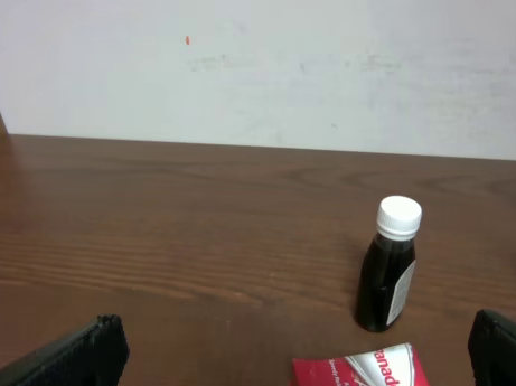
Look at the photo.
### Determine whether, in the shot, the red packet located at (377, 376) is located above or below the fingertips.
In the shot, the red packet located at (377, 376) is below the fingertips.

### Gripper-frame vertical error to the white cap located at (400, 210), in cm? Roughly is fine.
It's 5 cm down.

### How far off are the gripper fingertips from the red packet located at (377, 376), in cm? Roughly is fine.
The gap is 16 cm.

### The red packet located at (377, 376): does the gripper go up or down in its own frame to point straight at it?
Go down.

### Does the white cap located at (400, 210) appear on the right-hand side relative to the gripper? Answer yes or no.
Yes.

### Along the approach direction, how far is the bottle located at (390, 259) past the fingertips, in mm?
151 mm.

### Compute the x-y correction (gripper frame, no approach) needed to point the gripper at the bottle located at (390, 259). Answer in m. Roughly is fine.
Move the gripper 0.07 m right and 0.08 m down.

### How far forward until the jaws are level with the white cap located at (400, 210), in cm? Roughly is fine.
I'd say 16 cm.

